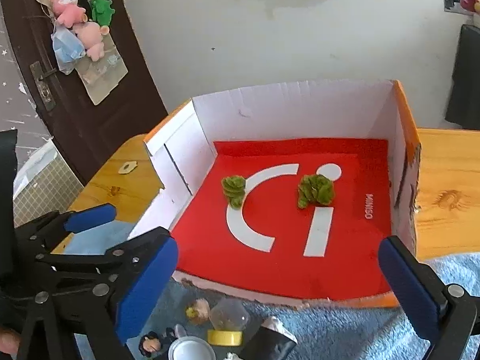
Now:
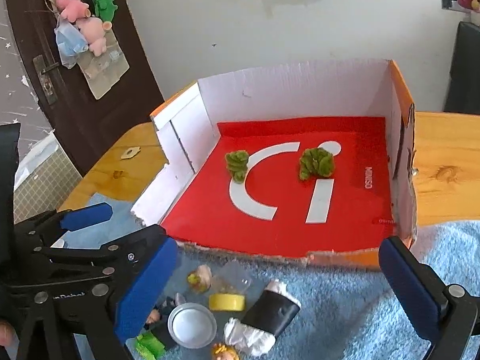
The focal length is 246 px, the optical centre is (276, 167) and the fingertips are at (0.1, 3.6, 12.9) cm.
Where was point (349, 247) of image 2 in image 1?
[346, 288]
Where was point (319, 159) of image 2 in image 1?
[318, 187]
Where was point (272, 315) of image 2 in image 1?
[269, 351]
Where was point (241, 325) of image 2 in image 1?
out of view
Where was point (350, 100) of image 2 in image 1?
[352, 121]
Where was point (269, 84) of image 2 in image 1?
[267, 103]
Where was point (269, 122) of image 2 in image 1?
[267, 142]
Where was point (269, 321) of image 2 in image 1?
[266, 356]
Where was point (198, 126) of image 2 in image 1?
[195, 144]
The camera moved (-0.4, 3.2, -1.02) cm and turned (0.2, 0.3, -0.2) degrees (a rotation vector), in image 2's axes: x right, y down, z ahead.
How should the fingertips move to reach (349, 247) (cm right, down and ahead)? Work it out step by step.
In image 1: (346, 288)
Lens distortion: too large to triangulate
Estimated depth ≈ 19.6 cm
Right of the camera ≈ 6.2 cm
Down from the camera ≈ 6.9 cm
From the fingertips = (right, down, depth) − fingertips = (6.2, 6.9, 19.6) − (0.1, 3.6, 12.9) = (6.1, 3.3, 6.7) cm
Between the fingers? no
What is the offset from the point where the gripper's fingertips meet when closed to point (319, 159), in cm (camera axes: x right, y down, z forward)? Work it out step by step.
In image 1: (318, 187)
Lens distortion: small
Without the rotation = (318, 187) rotated by (-0.2, -0.3, 0.2) degrees = (317, 188)
Disparity in y = 188 − 159 = 29 px
Pixels from centre = 188 − 167 = 21 px
Depth = (focal length × move down − pixels from centre × move ahead) ÷ disparity = (246 × 3.2 − 21 × (-1.02)) ÷ 29 = (787.2 − (-21.42)) ÷ 29 = 808.62 ÷ 29 = 27.9 cm
Right of the camera = (x − centre x) × depth ÷ focal length = (319 − 276) × 27.9 ÷ 246 = 4.9 cm
Down from the camera = (y − centre y) × depth ÷ focal length = (159 − 167) × 27.9 ÷ 246 = -0.9 cm
From the fingertips = (right, down, depth) − fingertips = (4.9, -0.9, 27.9) − (0.1, 3.6, 12.9) = (4.8, -4.5, 15.0) cm
Between the fingers? no
